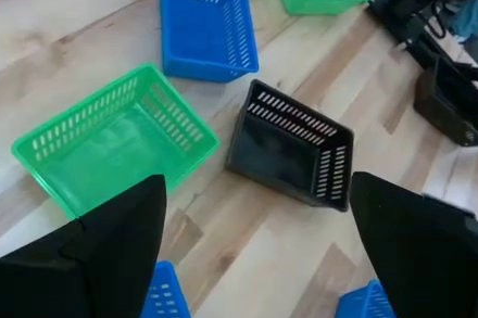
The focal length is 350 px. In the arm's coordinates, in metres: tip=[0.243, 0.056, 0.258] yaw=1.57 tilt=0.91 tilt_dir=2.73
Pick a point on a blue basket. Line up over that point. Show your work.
Blue basket: pixel (209, 45)
Going straight down, the gripper lands at: (105, 264)
Error right in the image ≈ 0.095 m
Error up in the image ≈ 0.283 m
Image right, in the arm's axes = (cos(yaw), sin(yaw)) = (cos(1.57), sin(1.57)) = (0.001, 1.000)
Image up, in the arm's axes = (-sin(yaw), cos(yaw)) = (-1.000, 0.001)
Move = error right × image right + error up × image up = 0.095 × (0.001, 1.000) + 0.283 × (-1.000, 0.001) = (-0.283, 0.095) m
New position = tip + move = (0.243, 0.056) + (-0.283, 0.095) = (-0.040, 0.151) m
Length of the move = √((-0.283)² + 0.095²) = 0.299 m
Already lined up (within 0.02 m)? 0.299 ≥ 0.02, so no
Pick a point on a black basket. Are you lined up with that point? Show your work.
Black basket: pixel (291, 148)
Going straight down, the gripper lands at: (105, 264)
Error right in the image ≈ 0.221 m
Error up in the image ≈ 0.156 m
Image right, in the arm's axes = (cos(yaw), sin(yaw)) = (cos(1.57), sin(1.57)) = (0.001, 1.000)
Image up, in the arm's axes = (-sin(yaw), cos(yaw)) = (-1.000, 0.001)
Move = error right × image right + error up × image up = 0.221 × (0.001, 1.000) + 0.156 × (-1.000, 0.001) = (-0.156, 0.221) m
New position = tip + move = (0.243, 0.056) + (-0.156, 0.221) = (0.087, 0.277) m
Length of the move = √((-0.156)² + 0.221²) = 0.271 m
Lined up (within 0.02 m)? 0.271 ≥ 0.02, so no
